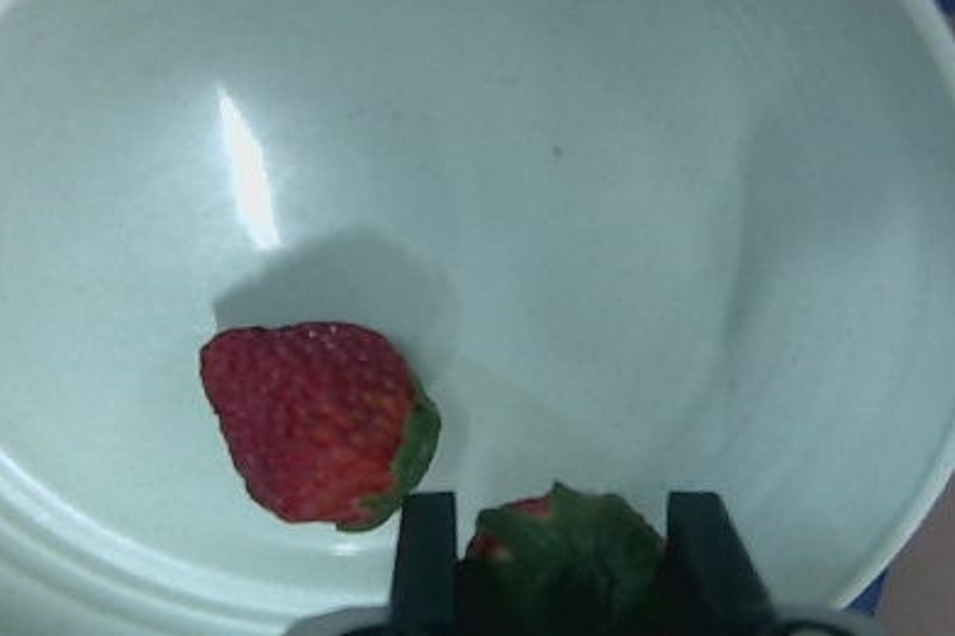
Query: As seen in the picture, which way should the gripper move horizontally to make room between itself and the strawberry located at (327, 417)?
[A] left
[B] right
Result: B
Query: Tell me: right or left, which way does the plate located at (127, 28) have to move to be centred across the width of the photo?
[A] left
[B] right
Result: B
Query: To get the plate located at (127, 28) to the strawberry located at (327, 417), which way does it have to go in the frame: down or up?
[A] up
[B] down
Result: B
